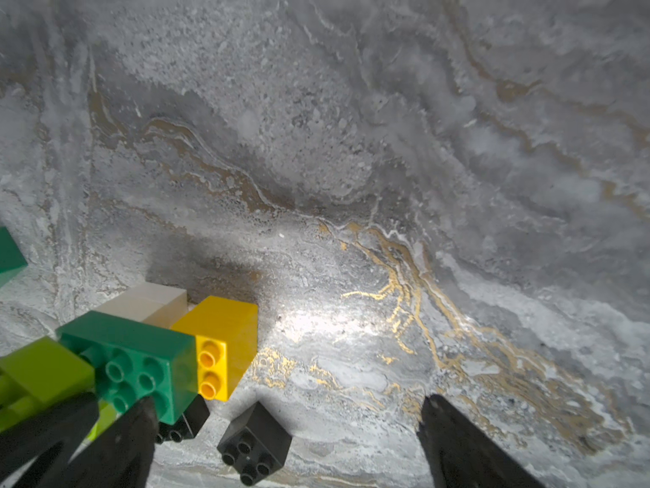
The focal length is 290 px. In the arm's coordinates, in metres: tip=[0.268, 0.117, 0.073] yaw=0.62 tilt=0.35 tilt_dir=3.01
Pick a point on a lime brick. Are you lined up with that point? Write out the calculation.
Lime brick: pixel (43, 373)
Going straight down, the gripper lands at: (326, 320)
Gap right in the picture ~ -0.107 m
Gap up in the picture ~ -0.004 m
Picture right, in the arm's axes = (cos(yaw), sin(yaw)) = (cos(0.62), sin(0.62)) = (0.814, 0.581)
Picture up, in the arm's axes = (-sin(yaw), cos(yaw)) = (-0.581, 0.814)
Move = gap right * picture right + gap up * picture up = -0.107 * (0.814, 0.581) + (-0.004) * (-0.581, 0.814) = (-0.085, -0.065) m
Target = tip + move = (0.268, 0.117) + (-0.085, -0.065) = (0.183, 0.052) m
Length of the move = sqrt((-0.085)**2 + (-0.065)**2) = 0.107 m
Lined up (within 0.02 m)? 0.107 >= 0.02, so no
